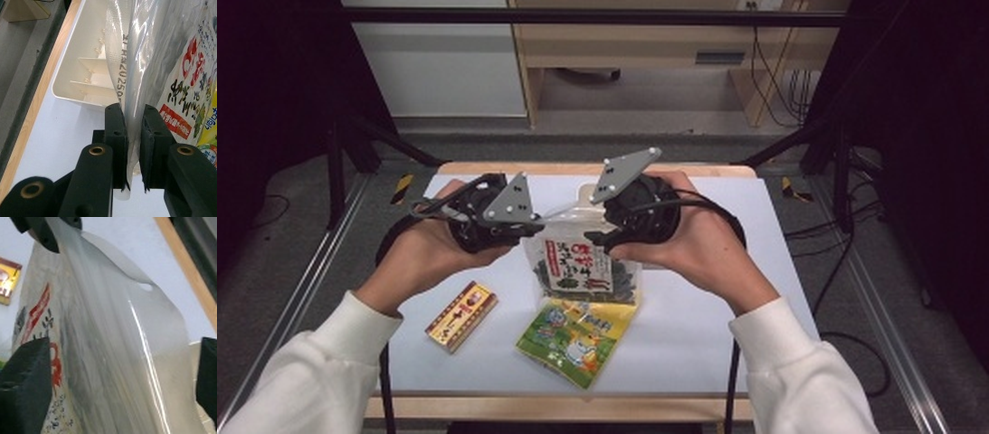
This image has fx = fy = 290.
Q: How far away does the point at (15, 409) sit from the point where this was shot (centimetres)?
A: 6.7 cm
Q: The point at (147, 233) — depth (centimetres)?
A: 57.3 cm
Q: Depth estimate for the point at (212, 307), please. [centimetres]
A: 56.3 cm
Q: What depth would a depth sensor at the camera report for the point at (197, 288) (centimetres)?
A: 57.4 cm
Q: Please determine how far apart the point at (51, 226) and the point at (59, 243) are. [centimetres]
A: 0.9 cm
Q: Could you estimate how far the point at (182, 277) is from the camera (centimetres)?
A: 54.9 cm
